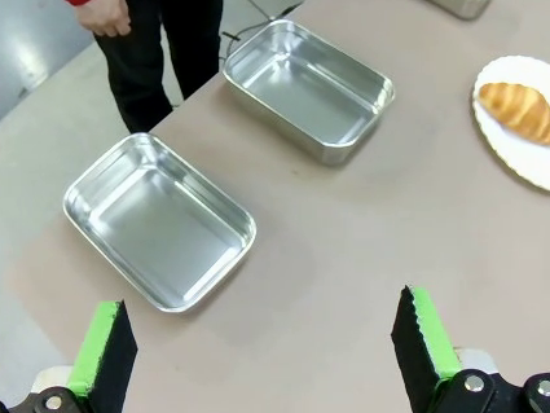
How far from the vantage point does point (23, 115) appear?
1.649 m

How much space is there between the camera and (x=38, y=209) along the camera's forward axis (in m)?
1.487

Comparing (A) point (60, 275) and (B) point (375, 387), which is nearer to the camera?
(B) point (375, 387)

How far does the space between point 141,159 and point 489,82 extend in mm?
473

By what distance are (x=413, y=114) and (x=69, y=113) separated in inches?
57.54

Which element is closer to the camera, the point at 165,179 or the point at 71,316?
the point at 71,316

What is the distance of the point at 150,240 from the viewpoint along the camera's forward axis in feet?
1.626

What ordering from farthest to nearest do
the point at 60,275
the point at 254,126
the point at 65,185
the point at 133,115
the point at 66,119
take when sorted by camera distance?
1. the point at 66,119
2. the point at 65,185
3. the point at 133,115
4. the point at 254,126
5. the point at 60,275

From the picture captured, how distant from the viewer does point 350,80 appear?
22.61 inches

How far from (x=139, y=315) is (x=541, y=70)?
2.105 feet

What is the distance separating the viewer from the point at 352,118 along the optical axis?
572mm

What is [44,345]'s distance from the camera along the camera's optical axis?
4.247 feet

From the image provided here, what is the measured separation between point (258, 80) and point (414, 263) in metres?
0.296

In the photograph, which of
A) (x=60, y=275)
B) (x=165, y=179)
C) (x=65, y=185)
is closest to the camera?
(x=60, y=275)

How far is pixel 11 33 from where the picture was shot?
183.7cm

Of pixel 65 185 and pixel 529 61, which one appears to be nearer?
pixel 529 61

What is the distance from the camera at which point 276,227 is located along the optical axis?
509 millimetres

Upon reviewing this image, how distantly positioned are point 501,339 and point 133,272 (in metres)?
0.402

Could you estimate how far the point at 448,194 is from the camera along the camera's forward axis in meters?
0.531

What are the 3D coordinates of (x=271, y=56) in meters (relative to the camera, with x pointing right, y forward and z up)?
(-0.003, 0.594, 0.196)

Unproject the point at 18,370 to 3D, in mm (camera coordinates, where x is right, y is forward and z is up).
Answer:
(-783, 1250, -525)

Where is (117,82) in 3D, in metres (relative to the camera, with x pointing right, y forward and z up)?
(-0.398, 1.117, 0.315)

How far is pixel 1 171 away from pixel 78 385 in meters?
1.748
